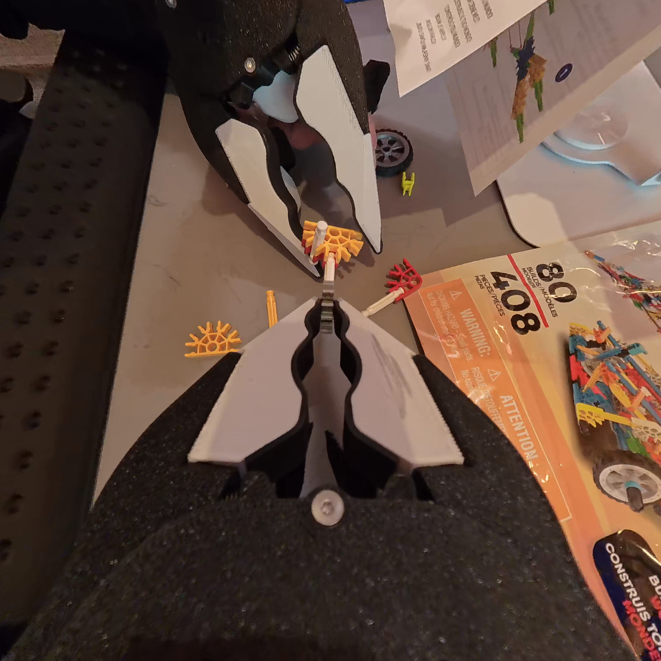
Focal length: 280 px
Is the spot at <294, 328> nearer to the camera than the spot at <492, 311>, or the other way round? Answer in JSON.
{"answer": "spot at <294, 328>"}
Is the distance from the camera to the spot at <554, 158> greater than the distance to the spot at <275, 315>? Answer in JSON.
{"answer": true}
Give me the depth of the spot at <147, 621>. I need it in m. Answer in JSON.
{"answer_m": 0.039}
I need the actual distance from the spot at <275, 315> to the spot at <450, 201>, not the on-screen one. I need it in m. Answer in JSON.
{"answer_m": 0.168}
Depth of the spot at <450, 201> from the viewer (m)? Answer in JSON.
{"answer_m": 0.225}
